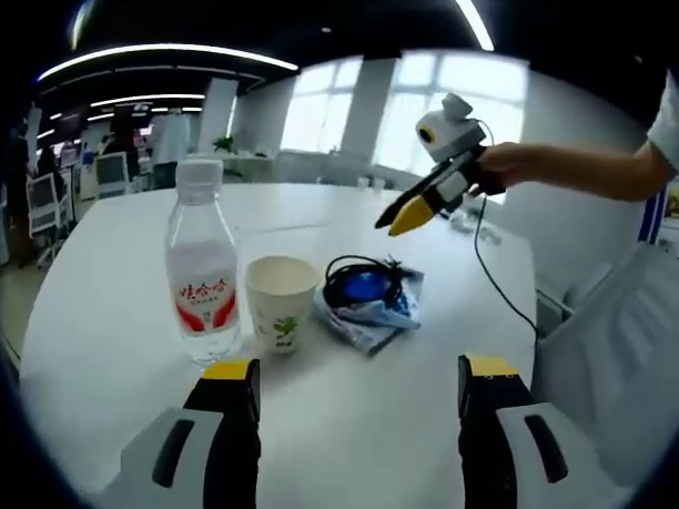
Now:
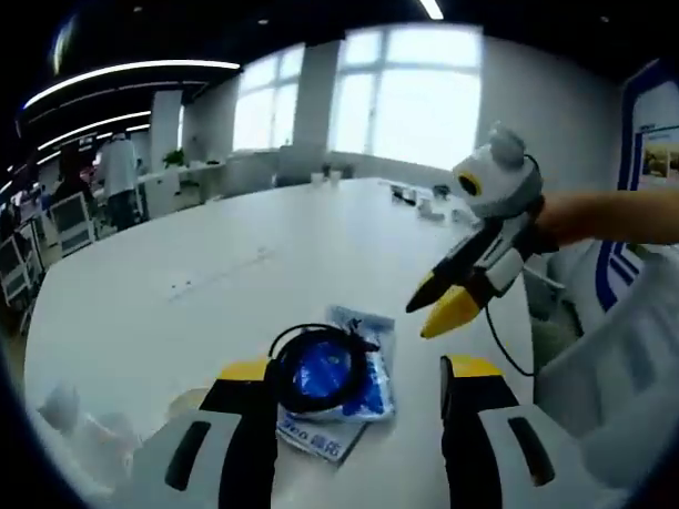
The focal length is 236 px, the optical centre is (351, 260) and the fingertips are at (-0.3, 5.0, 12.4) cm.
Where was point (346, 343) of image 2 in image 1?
[386, 272]
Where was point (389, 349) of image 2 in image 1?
[419, 292]
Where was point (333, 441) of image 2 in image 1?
[368, 335]
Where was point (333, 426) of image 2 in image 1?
[369, 326]
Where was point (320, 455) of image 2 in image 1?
[356, 341]
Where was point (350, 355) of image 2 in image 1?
[388, 279]
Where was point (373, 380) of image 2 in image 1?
[404, 298]
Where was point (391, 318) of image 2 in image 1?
[421, 272]
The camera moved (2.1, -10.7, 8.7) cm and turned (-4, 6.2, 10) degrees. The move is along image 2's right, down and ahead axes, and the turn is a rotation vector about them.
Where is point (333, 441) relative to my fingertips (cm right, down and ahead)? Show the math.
Match in image 1: (368, 335)
Lens distortion: too large to triangulate
Depth ≈ 17.2 cm
Right of the camera ≈ -1.7 cm
Down from the camera ≈ 17.0 cm
From the fingertips = (right, down, depth) − fingertips = (-1.7, 17.0, 17.2) − (-0.3, 5.0, 12.4) = (-1.4, 12.0, 4.8) cm
Between the fingers? no
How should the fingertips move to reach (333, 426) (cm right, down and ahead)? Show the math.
Match in image 1: (369, 326)
Lens distortion: too large to triangulate
Depth ≈ 19.0 cm
Right of the camera ≈ -1.8 cm
Down from the camera ≈ 16.4 cm
From the fingertips = (right, down, depth) − fingertips = (-1.8, 16.4, 19.0) − (-0.3, 5.0, 12.4) = (-1.5, 11.4, 6.6) cm
Between the fingers? no
